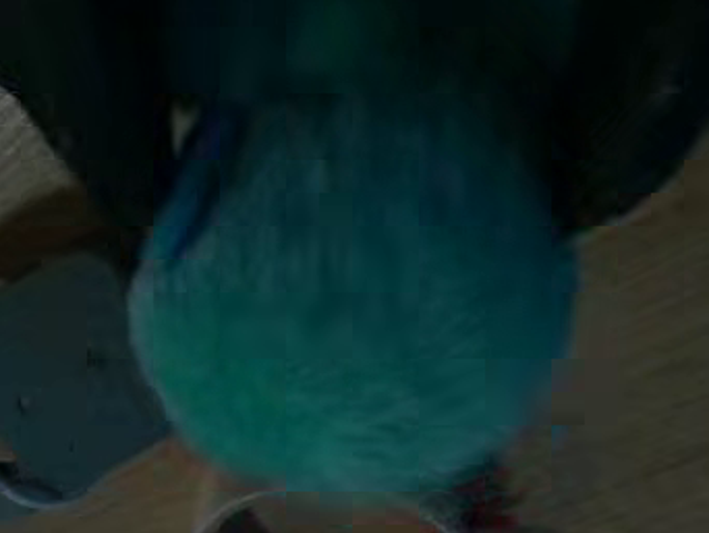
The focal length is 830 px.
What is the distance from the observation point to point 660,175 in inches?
3.31

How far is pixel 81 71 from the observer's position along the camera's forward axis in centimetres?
7.0

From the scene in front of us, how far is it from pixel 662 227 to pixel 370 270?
14.0 cm

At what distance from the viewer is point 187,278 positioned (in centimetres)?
8.5

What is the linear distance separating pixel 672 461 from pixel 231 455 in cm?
19.5

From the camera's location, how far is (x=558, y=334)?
0.079m

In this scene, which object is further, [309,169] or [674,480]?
[674,480]

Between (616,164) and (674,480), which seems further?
(674,480)

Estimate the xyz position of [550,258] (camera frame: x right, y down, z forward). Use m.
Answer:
(0.020, -0.001, 0.084)

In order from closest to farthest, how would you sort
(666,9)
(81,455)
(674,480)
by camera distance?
(666,9) < (81,455) < (674,480)

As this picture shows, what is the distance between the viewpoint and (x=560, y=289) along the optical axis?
0.260 feet

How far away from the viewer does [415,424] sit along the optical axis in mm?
80

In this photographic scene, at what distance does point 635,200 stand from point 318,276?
3.4 cm

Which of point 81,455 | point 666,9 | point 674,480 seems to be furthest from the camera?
point 674,480

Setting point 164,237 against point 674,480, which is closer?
point 164,237

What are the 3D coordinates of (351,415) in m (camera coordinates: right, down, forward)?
(0.000, 0.015, 0.083)

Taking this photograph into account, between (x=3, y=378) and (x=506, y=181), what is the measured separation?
0.421ft

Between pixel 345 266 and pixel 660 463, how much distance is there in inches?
8.00

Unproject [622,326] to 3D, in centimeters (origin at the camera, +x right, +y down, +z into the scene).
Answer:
(6.9, 1.6, 21.8)

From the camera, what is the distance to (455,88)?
9.0 centimetres

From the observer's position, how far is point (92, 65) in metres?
0.070

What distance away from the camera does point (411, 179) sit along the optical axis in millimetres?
83

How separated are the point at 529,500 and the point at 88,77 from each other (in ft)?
0.730
